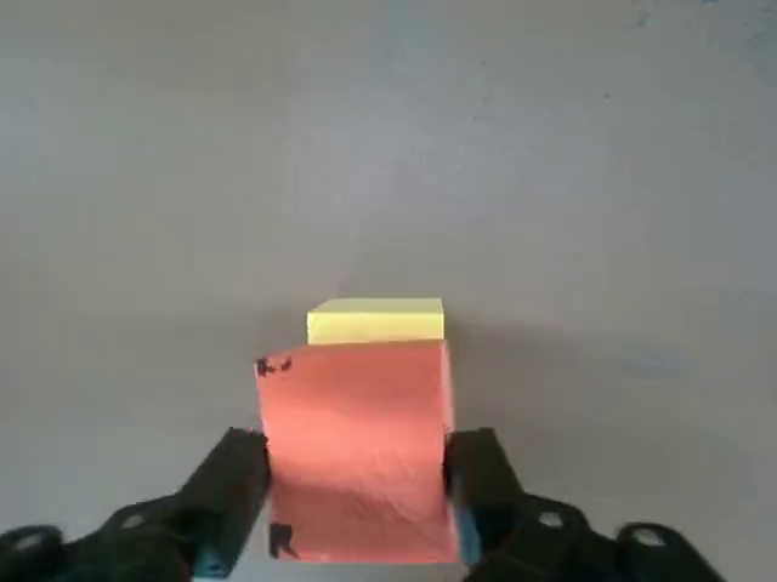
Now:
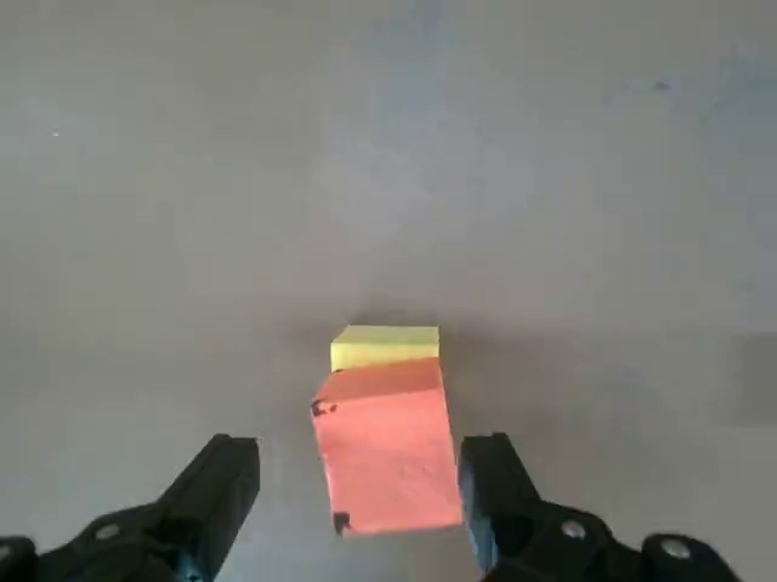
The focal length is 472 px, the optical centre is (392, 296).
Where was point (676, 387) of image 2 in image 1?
[727, 368]
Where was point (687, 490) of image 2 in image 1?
[741, 492]
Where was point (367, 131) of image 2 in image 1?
[353, 61]
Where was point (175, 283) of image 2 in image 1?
[122, 250]
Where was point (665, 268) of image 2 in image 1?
[713, 224]
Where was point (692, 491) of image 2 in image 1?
[746, 494]
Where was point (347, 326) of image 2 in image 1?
[330, 300]
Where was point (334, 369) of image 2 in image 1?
[309, 342]
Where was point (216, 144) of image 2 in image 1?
[170, 80]
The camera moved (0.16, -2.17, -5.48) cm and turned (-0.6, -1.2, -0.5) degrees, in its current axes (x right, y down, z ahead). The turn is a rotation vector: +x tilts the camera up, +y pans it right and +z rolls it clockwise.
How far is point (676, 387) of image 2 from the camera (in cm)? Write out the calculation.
Match in image 1: (727, 368)
Lens distortion: small
Without the rotation = (727, 368) rotated by (0.6, 1.2, 0.5) degrees = (741, 367)
Parallax in x = 741 − 676 = 65 px
Pixels from centre = 741 − 392 = 349 px
Depth = (focal length × move right − pixels from centre × move ahead) / parallax = (472 × 0.16 − 349 × (-5.48)) / 65 = (75.52 − (-1912.52)) / 65 = 1988.04 / 65 = 30.6 cm
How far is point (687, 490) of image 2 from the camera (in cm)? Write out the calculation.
Match in image 1: (741, 492)
Lens distortion: small
Without the rotation = (741, 492) rotated by (0.6, 1.2, 0.5) degrees = (753, 492)
Parallax in x = 753 − 687 = 66 px
Pixels from centre = 753 − 392 = 361 px
Depth = (focal length × move right − pixels from centre × move ahead) / parallax = (472 × 0.16 − 361 × (-5.48)) / 66 = (75.52 − (-1978.28)) / 66 = 2053.8 / 66 = 31.1 cm
